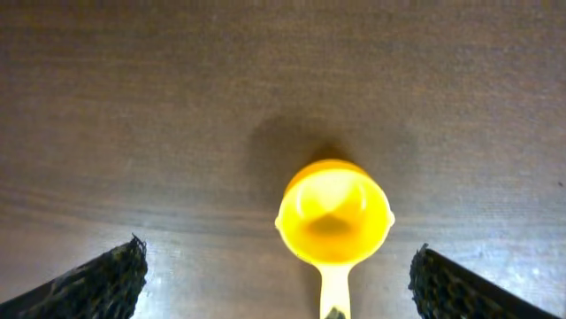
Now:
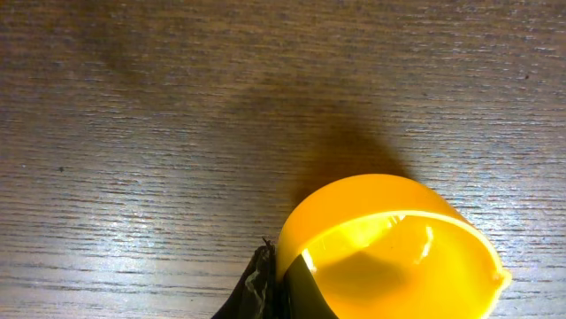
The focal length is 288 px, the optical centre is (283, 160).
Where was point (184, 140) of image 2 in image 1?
[241, 137]
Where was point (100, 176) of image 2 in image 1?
[194, 157]
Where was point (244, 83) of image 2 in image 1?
[273, 109]
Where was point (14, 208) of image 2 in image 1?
[145, 175]
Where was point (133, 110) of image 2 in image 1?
[217, 122]
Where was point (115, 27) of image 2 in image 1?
[215, 84]
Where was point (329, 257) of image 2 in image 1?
[316, 207]
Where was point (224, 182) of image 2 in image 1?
[259, 161]
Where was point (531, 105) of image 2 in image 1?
[414, 121]
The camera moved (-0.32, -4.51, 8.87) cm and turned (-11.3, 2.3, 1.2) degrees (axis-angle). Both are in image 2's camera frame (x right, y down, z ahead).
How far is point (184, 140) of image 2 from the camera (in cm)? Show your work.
In image 1: (241, 137)
Lens distortion: small
Corrected for the turn = (241, 137) rotated by (11.3, -2.3, -1.2) degrees = (226, 79)
Parallax in y = 79 - 140 = -61 px
Pixels from centre = 79 - 160 = -81 px
Depth = (focal length * move down - pixels from centre * move ahead) / parallax = (288 * (-4.51) - (-81) * 8.87) / (-61) = (-1298.88 - (-718.47)) / (-61) = -580.41 / (-61) = 9.5 cm
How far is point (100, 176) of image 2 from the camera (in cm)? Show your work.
In image 1: (194, 157)
Lens distortion: small
Corrected for the turn = (194, 157) rotated by (11.3, -2.3, -1.2) degrees = (178, 101)
Parallax in x = 178 - 100 = 78 px
Pixels from centre = 178 - 283 = -105 px
Depth = (focal length * move right - pixels from centre * move ahead) / parallax = (288 * (-0.32) - (-105) * 8.87) / 78 = (-92.16 - (-931.35)) / 78 = 839.19 / 78 = 10.8 cm
